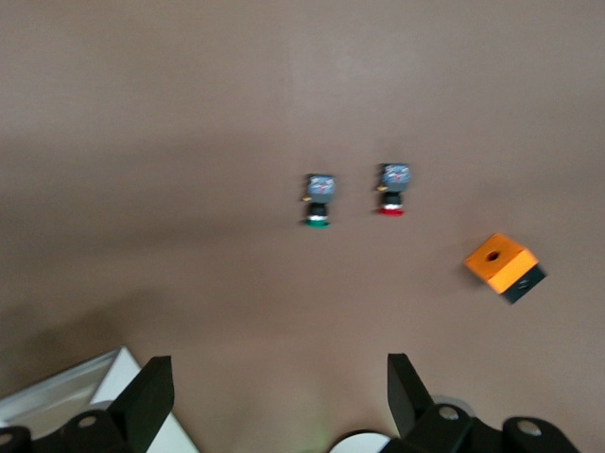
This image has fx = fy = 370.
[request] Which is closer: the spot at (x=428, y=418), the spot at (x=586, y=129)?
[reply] spot at (x=428, y=418)
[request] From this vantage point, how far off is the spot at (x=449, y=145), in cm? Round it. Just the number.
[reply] 56
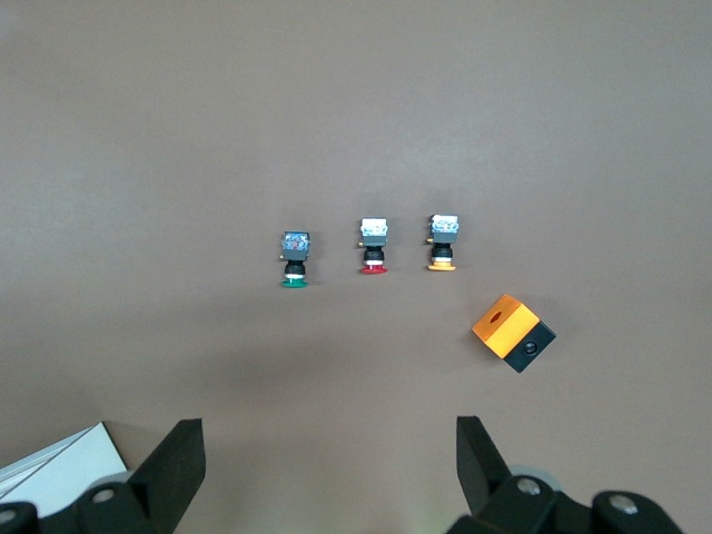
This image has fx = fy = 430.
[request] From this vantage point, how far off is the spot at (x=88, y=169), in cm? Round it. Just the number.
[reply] 62
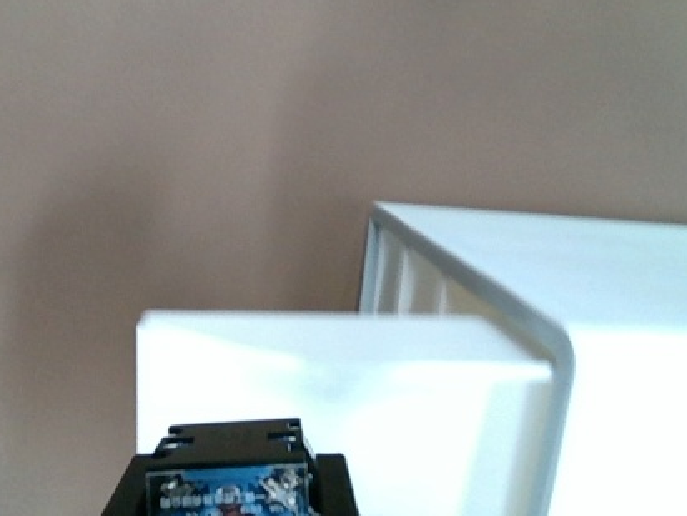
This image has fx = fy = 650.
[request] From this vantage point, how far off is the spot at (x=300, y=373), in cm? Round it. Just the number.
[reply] 24
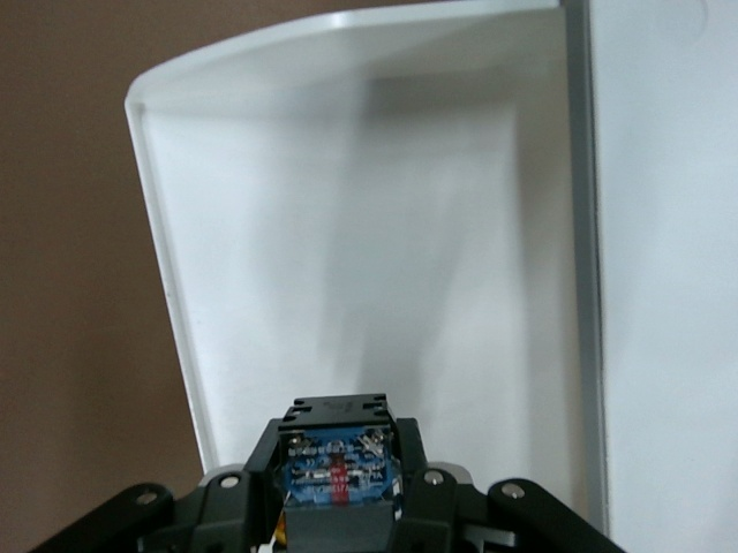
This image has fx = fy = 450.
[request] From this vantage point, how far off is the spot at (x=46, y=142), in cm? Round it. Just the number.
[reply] 37
